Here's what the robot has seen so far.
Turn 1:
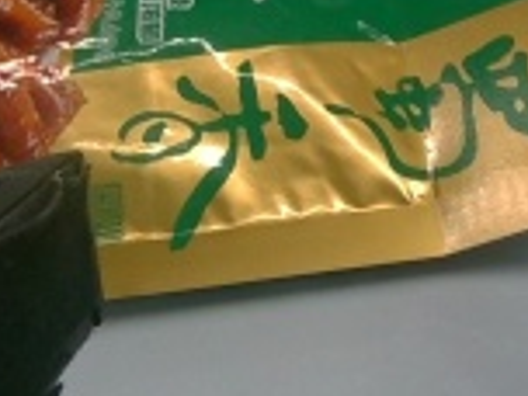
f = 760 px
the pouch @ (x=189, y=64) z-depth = 191 millimeters
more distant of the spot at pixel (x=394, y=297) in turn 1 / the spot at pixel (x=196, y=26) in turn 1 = the spot at pixel (x=196, y=26) in turn 1
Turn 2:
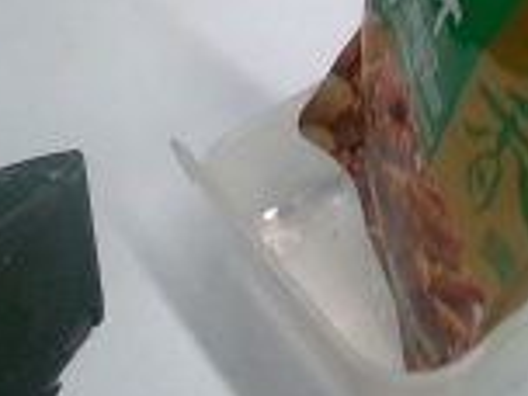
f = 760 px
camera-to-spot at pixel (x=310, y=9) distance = 424 millimeters
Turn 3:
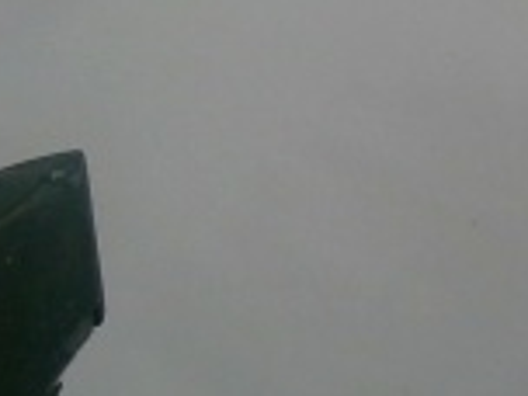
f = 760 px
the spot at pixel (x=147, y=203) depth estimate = 222 millimeters
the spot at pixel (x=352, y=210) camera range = 208 millimeters
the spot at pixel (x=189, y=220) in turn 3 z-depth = 217 millimeters
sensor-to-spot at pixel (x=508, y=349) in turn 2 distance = 222 millimeters
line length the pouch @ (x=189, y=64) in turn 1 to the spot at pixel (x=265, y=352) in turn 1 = 73 millimeters
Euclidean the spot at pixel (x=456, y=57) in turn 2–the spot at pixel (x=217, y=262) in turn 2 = 170 millimeters
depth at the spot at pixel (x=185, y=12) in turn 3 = 266 millimeters
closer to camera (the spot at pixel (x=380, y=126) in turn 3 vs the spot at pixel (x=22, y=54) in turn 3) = the spot at pixel (x=380, y=126) in turn 3
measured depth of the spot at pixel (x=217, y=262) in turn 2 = 335 millimeters
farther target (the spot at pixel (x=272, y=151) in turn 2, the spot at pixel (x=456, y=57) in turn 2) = the spot at pixel (x=272, y=151) in turn 2
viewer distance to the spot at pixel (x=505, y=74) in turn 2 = 173 millimeters
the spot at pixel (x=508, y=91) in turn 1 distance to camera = 165 millimeters
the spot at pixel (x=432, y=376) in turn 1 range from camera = 156 millimeters
